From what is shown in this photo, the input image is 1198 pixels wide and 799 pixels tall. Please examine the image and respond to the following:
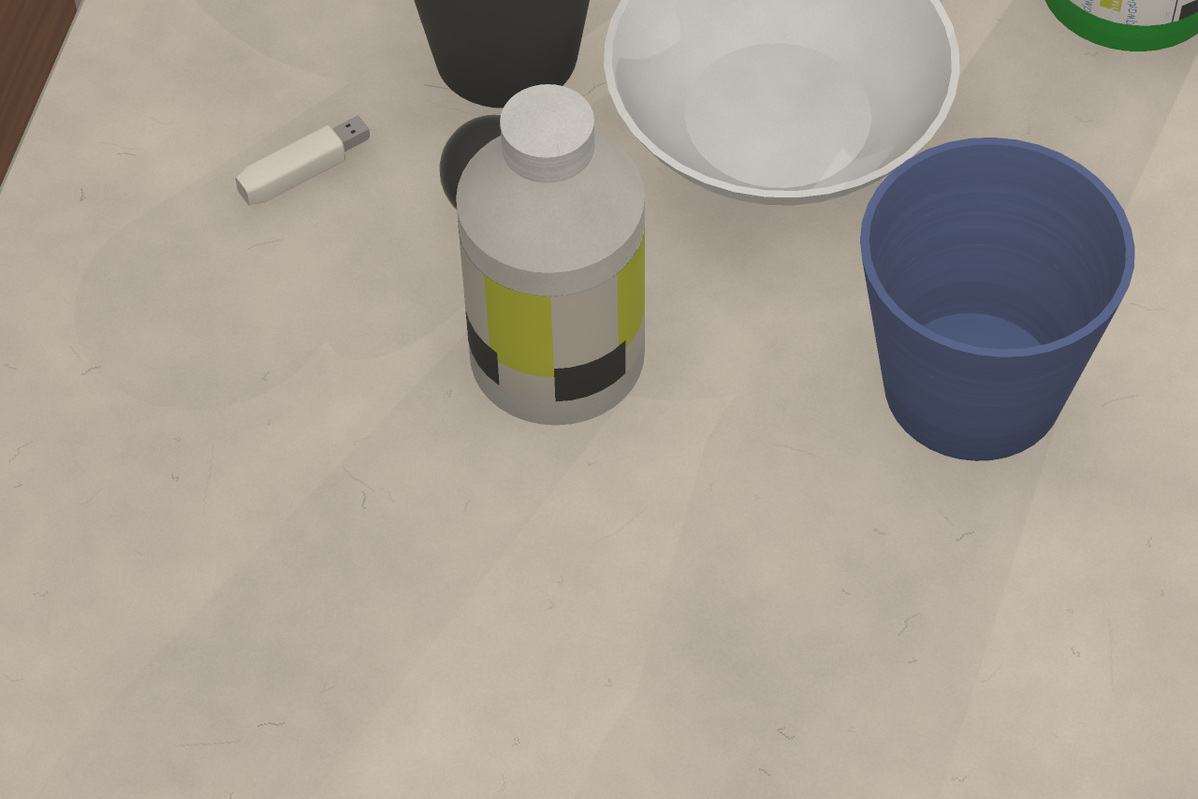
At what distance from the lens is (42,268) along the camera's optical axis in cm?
106.4

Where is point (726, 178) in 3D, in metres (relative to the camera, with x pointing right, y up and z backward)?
(0.047, 0.081, -1.075)

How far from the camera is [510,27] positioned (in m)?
1.05

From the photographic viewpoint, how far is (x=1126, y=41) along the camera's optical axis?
1.11m

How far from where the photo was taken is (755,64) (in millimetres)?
1108

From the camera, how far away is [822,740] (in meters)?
0.95

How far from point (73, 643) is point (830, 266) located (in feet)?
0.99

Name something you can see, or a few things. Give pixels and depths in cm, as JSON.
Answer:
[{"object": "plug", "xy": [299, 161], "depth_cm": 107.5}, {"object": "cup", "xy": [993, 284], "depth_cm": 103.1}]

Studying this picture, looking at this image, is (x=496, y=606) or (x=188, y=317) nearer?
(x=496, y=606)

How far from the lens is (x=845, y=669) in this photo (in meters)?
0.97

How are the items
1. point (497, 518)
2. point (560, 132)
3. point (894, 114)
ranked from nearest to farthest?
point (560, 132)
point (497, 518)
point (894, 114)

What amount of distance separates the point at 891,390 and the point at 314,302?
0.21 metres

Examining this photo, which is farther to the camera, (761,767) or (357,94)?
(357,94)

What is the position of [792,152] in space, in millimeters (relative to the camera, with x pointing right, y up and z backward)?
(71, 91, -1084)

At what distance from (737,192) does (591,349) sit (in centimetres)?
8.7

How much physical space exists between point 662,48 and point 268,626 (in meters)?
0.27

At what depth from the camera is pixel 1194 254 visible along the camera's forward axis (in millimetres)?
1061

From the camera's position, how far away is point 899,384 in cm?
99.0
